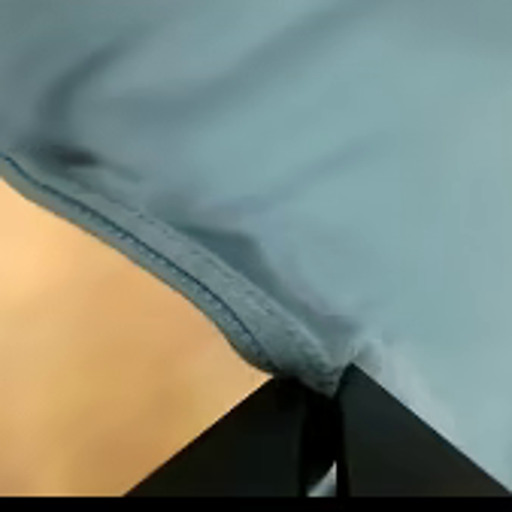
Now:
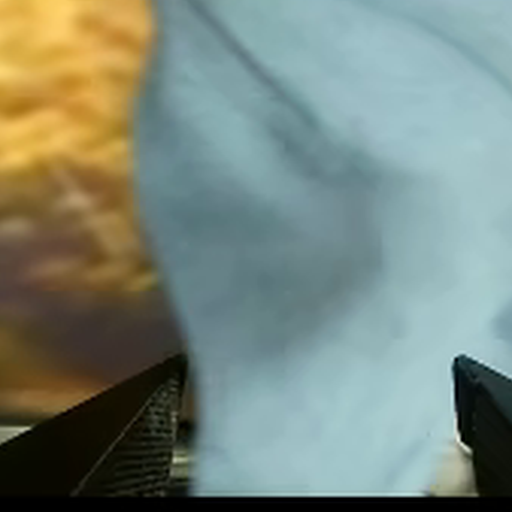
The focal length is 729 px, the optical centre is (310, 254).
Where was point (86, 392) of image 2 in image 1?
out of view
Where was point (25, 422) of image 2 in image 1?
out of view
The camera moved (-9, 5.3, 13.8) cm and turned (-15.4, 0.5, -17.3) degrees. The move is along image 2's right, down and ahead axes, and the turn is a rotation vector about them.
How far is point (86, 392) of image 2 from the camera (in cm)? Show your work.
In image 1: out of view, so can't triangulate
Estimated depth ≈ 18.0 cm
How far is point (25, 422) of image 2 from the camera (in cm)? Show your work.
In image 1: out of view, so can't triangulate
Estimated depth ≈ 17.5 cm
